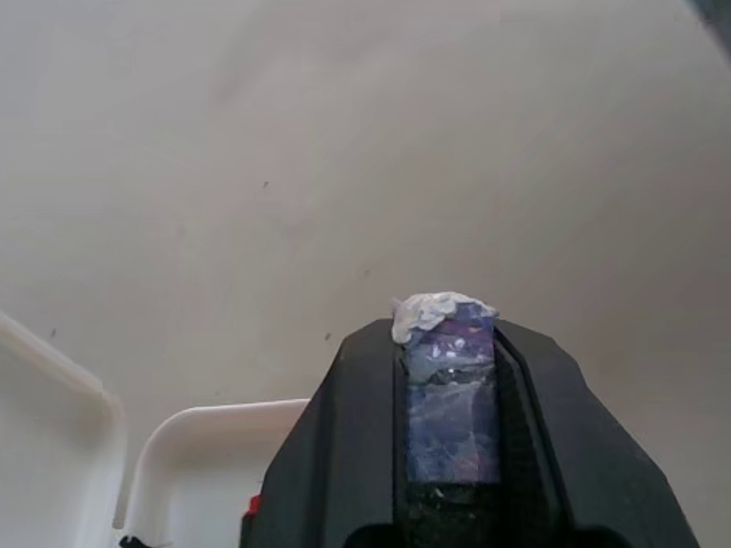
Distance of the point at (x=565, y=413) from camera < 4cm?
=> No.
Distance of the point at (x=208, y=218) from camera < 50cm?
=> Yes.
Distance of the point at (x=242, y=336) from camera < 40cm?
=> Yes.
